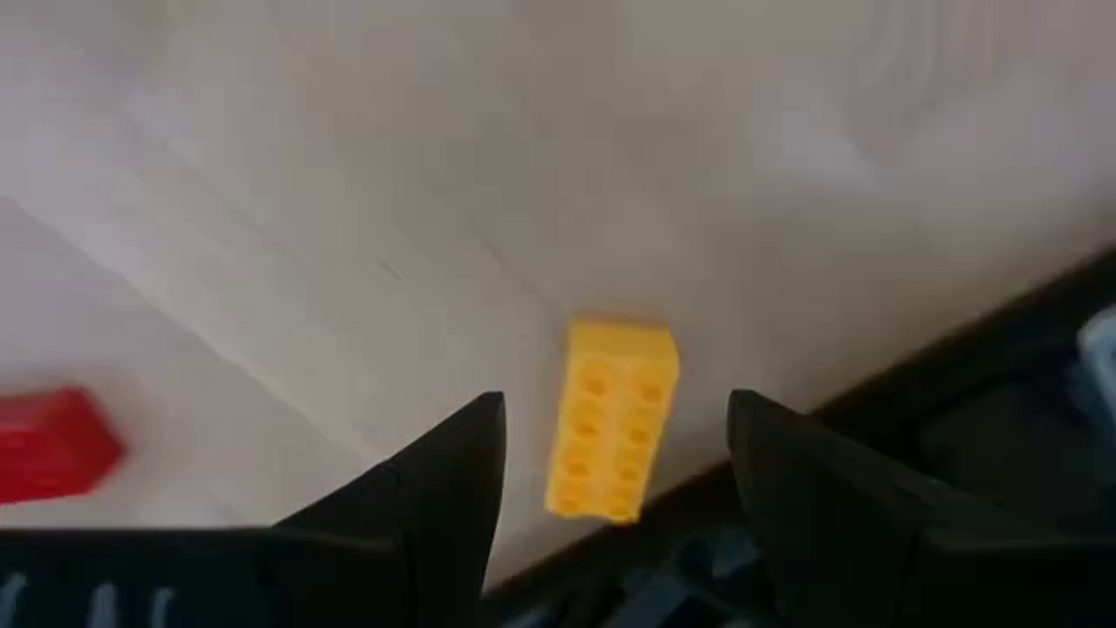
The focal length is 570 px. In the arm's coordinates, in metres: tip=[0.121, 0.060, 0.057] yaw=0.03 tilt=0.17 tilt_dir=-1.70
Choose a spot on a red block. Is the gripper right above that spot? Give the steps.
Red block: pixel (51, 443)
Going straight down, the gripper lands at: (600, 266)
Gap right in the image ≈ -0.176 m
Gap up in the image ≈ -0.055 m
Image right, in the arm's axes = (cos(yaw), sin(yaw)) = (cos(0.03), sin(0.03)) = (1.000, 0.030)
Image up, in the arm's axes = (-sin(yaw), cos(yaw)) = (-0.030, 1.000)
Move = gap right · image right + gap up · image up = -0.176 · (1.000, 0.030) + (-0.055) · (-0.030, 1.000) = (-0.174, -0.060) m
Target = tip + move = (0.121, 0.060) + (-0.174, -0.060) = (-0.053, 0.000) m
Distance to move = √((-0.174)² + (-0.060)²) = 0.184 m
Lined up (within 0.02 m)? 0.184 ≥ 0.02, so no
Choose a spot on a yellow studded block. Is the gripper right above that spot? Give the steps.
Yellow studded block: pixel (609, 443)
Going straight down, the gripper lands at: (600, 266)
Gap right in the image ≈ 0.004 m
Gap up in the image ≈ -0.049 m
Image right, in the arm's axes = (cos(yaw), sin(yaw)) = (cos(0.03), sin(0.03)) = (1.000, 0.030)
Image up, in the arm's axes = (-sin(yaw), cos(yaw)) = (-0.030, 1.000)
Move = gap right · image right + gap up · image up = 0.004 · (1.000, 0.030) + (-0.049) · (-0.030, 1.000) = (0.005, -0.049) m
Target = tip + move = (0.121, 0.060) + (0.005, -0.049) = (0.126, 0.011) m
Distance to move = √(0.005² + (-0.049)²) = 0.049 m
Lined up (within 0.02 m)? 0.049 ≥ 0.02, so no
